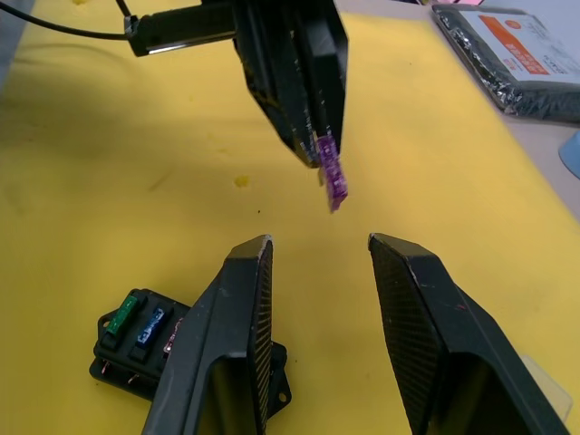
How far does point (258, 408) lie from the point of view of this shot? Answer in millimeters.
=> It's about 64 millimeters away.
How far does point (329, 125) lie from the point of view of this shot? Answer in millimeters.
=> It's about 101 millimeters away.
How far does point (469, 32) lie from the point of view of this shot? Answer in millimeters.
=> It's about 509 millimeters away.
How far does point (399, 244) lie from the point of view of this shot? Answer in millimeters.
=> It's about 89 millimeters away.
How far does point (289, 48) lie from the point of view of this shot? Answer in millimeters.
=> It's about 105 millimeters away.
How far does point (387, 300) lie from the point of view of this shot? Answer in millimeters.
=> It's about 89 millimeters away.
